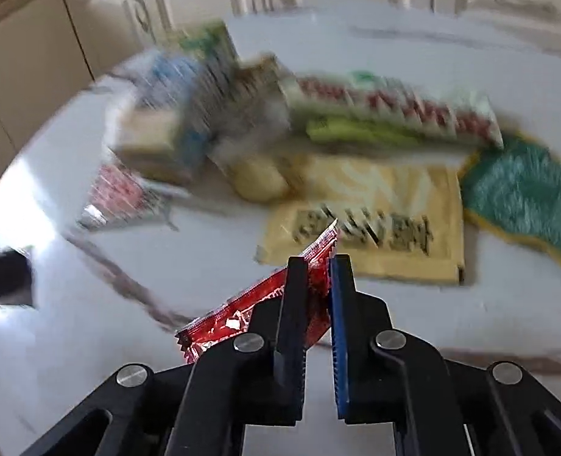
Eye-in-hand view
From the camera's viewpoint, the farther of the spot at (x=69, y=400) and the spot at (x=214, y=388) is the spot at (x=69, y=400).
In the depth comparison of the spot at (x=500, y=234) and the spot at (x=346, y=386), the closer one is the spot at (x=346, y=386).
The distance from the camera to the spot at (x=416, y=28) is 34.0 cm.
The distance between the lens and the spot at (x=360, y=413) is 6.9 cm.
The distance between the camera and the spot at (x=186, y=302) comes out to 18.0 cm.
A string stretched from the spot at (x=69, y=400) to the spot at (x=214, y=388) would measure 13.8 cm.
